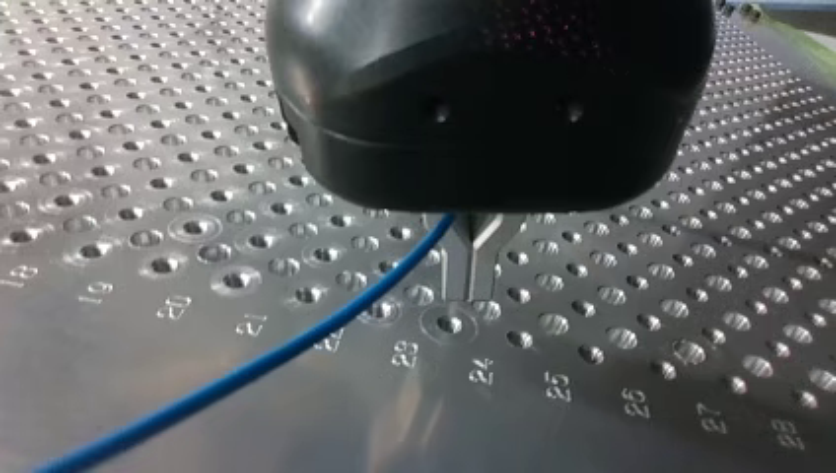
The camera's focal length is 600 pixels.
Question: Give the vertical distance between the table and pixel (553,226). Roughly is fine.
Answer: Its height is 0 inches.

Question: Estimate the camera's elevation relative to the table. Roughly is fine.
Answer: It's 4 inches up.

